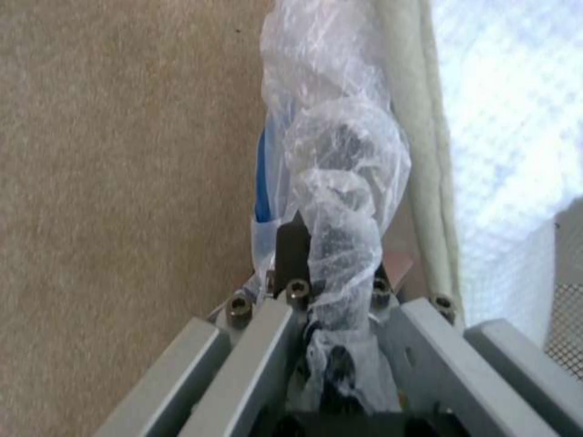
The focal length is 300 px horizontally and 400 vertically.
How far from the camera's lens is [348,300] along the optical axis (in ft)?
0.324

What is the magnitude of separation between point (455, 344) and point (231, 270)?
0.289 meters

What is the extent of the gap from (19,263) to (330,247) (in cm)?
32.3

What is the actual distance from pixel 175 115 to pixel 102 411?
244 millimetres

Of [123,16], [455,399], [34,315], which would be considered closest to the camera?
[455,399]

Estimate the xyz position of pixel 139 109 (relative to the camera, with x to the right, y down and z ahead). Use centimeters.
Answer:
(-16.6, -9.2, 32.3)

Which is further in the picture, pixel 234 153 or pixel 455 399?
pixel 234 153

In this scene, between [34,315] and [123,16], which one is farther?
[123,16]

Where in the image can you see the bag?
(340, 158)

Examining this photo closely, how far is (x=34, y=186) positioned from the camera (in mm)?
286

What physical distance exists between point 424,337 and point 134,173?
32.0 centimetres

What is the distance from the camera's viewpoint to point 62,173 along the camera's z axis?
295 mm

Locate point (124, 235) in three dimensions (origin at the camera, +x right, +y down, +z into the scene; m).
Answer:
(-0.174, 0.012, 0.309)

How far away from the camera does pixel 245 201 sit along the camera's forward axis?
35.3cm

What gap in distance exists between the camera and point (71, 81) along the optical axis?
0.995ft

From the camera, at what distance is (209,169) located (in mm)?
344

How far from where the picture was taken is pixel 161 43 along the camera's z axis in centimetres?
33.7

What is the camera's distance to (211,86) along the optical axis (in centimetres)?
35.3
